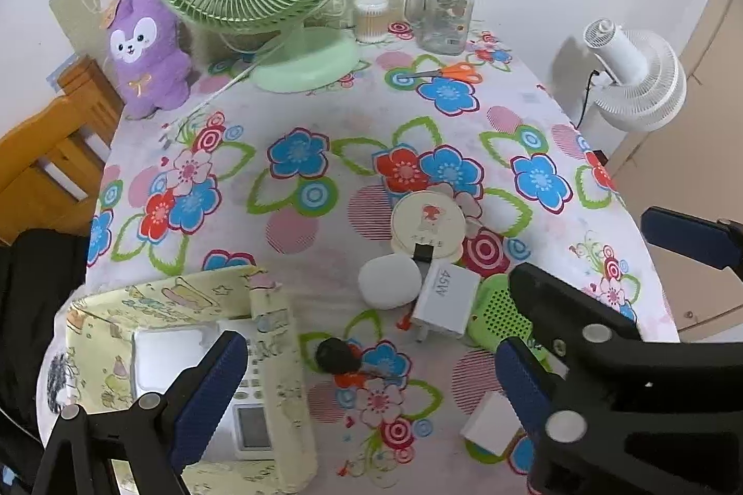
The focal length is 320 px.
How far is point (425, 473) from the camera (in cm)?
22.1
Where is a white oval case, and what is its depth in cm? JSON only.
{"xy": [389, 281], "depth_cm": 27.7}
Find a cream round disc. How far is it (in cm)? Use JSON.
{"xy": [429, 221], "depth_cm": 30.8}
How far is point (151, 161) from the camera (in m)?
0.368
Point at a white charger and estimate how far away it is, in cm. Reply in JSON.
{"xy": [444, 299], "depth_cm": 25.9}
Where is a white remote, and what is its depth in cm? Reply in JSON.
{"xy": [251, 427], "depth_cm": 21.5}
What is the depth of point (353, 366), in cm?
26.0
